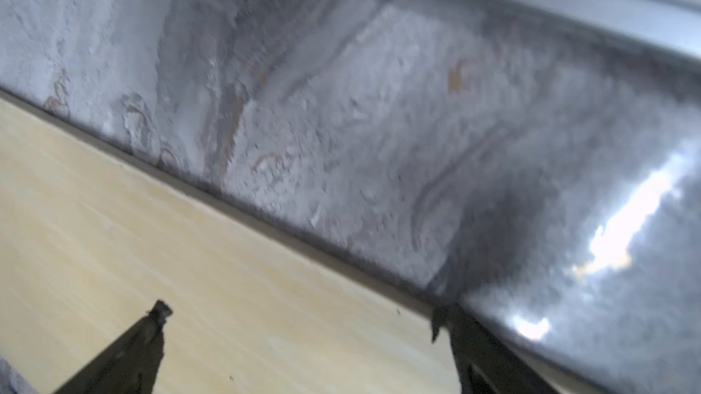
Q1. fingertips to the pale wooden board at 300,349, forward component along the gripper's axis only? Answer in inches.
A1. 1

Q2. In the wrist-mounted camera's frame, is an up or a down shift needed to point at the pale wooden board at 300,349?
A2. down

